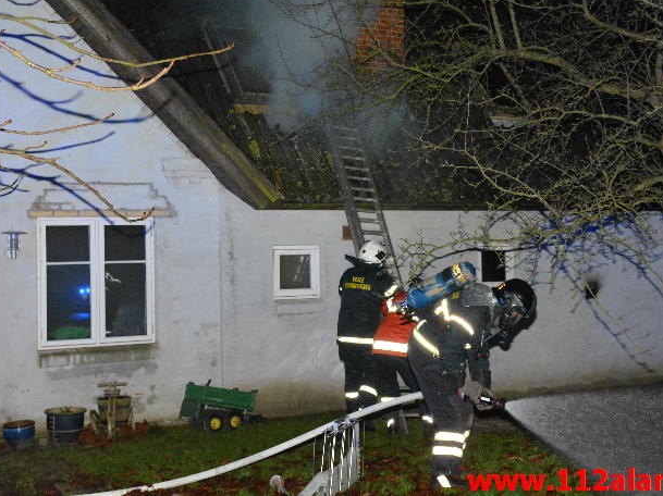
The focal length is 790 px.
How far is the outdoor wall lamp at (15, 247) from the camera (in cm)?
902.3
